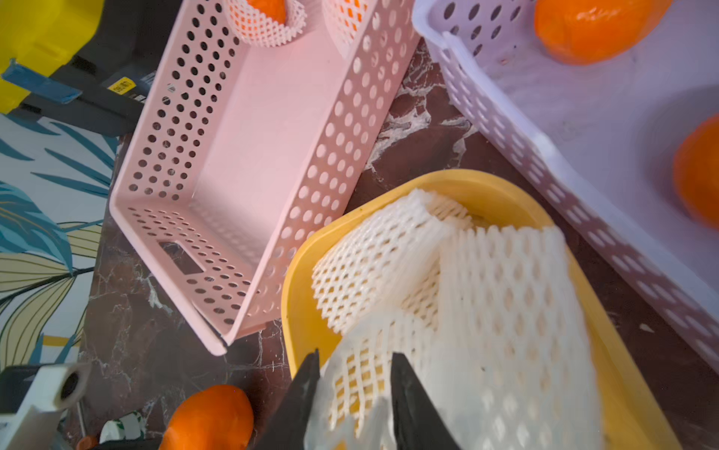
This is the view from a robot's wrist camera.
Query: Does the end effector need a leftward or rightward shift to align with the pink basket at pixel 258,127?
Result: left
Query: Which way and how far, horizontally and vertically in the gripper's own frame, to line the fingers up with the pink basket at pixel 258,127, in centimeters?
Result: left by 11.9, up by 4.6
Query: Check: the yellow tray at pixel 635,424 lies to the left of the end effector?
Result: no
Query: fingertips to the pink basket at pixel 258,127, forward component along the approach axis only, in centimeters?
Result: 26.3
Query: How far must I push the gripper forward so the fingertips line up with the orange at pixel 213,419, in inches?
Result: 2.3
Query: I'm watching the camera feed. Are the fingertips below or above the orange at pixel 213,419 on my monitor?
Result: above
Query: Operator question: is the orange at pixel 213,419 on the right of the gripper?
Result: no
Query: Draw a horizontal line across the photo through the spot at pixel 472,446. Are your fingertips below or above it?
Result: above
